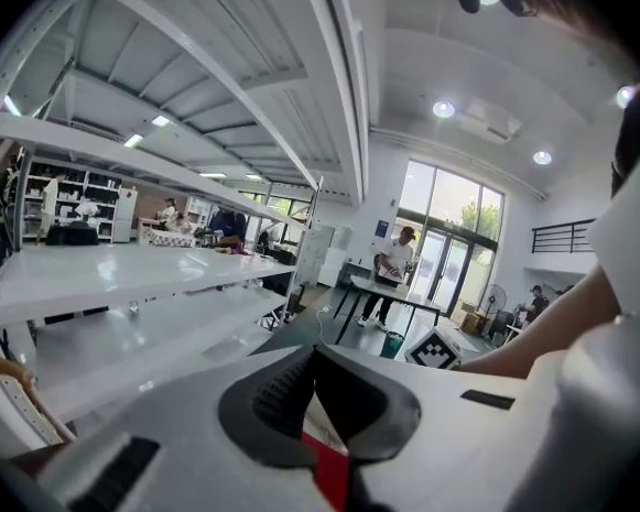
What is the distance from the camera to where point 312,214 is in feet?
5.541

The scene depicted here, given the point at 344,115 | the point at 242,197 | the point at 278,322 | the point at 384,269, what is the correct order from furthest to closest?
the point at 384,269 > the point at 278,322 > the point at 344,115 > the point at 242,197

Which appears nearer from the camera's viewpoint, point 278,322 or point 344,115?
point 344,115

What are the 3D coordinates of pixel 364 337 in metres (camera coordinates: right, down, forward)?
(0.600, 1.089, 2.058)

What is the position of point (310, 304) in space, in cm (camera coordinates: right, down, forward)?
(-16.6, 83.0, 276.2)

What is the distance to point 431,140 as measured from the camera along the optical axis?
372.2cm

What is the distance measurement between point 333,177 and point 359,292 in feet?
9.799

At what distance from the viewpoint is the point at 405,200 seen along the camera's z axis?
14.774ft

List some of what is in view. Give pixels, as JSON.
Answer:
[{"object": "book", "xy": [331, 474]}]

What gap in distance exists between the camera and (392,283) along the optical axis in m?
2.324

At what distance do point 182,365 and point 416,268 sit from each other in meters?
5.234

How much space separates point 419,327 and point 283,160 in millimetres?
3614

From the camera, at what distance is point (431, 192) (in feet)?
14.224

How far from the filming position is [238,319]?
3.504 ft

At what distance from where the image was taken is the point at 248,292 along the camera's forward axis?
1.561 m

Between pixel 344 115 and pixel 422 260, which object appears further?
pixel 422 260

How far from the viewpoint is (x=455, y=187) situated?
420.0 centimetres

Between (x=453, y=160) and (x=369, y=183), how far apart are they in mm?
2801
